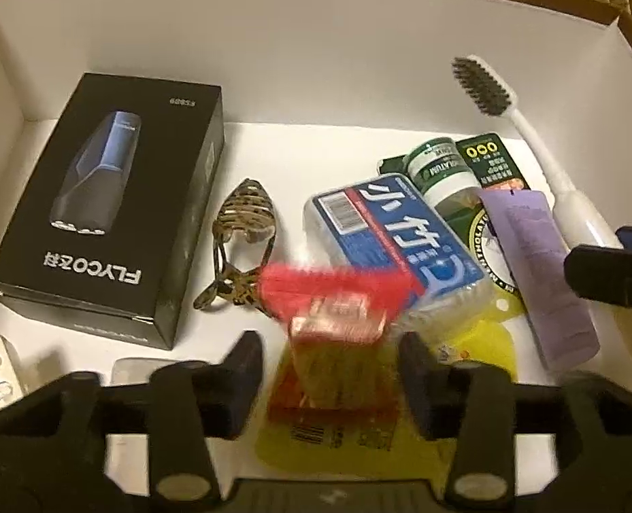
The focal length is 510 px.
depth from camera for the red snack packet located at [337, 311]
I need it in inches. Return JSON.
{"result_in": 5.5}
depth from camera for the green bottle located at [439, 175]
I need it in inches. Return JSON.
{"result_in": 9.8}
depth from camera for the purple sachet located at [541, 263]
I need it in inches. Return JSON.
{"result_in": 9.8}
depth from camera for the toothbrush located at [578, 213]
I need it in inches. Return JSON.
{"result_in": 6.3}
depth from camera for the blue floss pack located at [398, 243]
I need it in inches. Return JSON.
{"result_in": 8.3}
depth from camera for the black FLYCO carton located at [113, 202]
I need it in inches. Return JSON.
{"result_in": 7.9}
